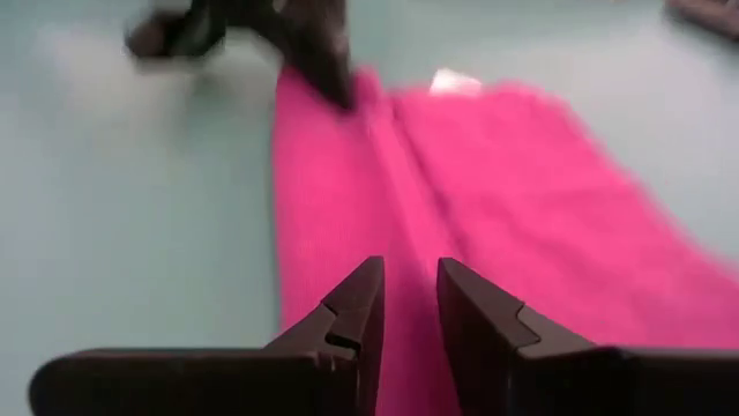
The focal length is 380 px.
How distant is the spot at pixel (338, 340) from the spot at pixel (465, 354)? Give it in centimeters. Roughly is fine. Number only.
3

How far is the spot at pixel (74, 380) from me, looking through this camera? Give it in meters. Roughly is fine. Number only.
0.03

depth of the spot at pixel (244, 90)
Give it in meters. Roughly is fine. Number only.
0.26

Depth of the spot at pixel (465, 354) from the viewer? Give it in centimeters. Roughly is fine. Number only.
8

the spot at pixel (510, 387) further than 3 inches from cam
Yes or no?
no

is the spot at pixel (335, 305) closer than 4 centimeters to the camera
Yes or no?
no

